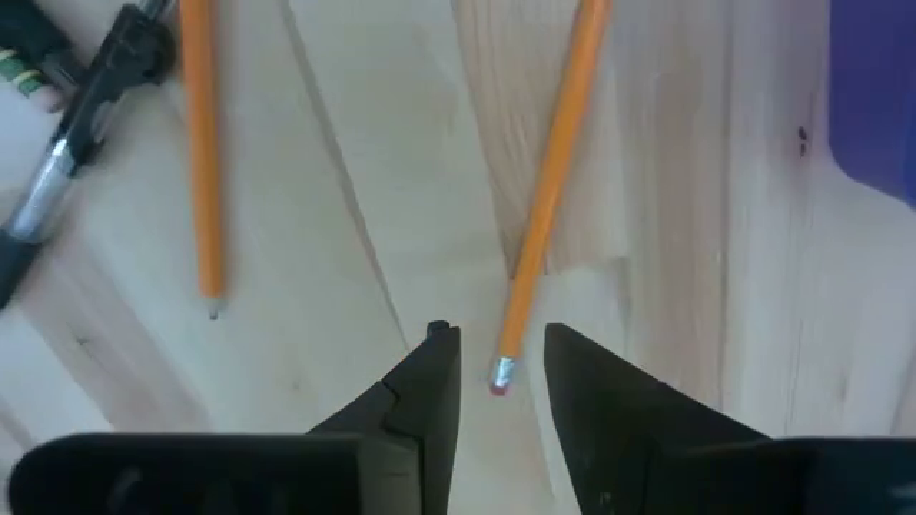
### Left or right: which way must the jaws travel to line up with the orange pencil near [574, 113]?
right

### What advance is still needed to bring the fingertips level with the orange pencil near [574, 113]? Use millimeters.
roughly 53 mm

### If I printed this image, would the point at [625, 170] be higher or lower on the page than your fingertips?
higher

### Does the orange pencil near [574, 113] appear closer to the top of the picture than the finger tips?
yes

